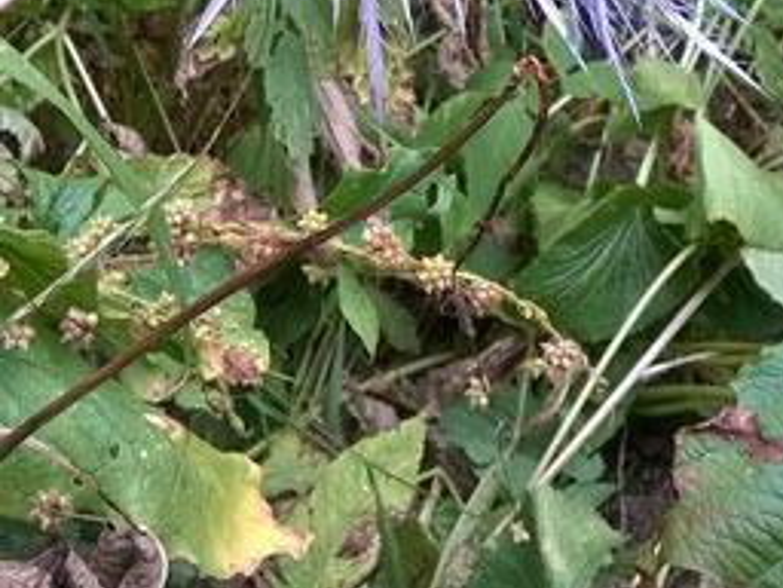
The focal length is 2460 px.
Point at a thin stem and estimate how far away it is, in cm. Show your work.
Location: (610, 356)
Opposite edges: (530, 488), (686, 246)
Apparent span = sqrt((686 - 530)^2 + (488 - 246)^2) = 288 px
Physical span ≈ 6.1 cm
Depth = focal length * physical span / apparent span = 2460 * 6.1 / 288 = 52.1 cm
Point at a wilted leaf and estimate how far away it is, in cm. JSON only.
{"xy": [350, 506], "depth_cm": 46.7}
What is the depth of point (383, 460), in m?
0.480
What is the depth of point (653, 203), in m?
0.561
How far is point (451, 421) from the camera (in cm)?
52.4
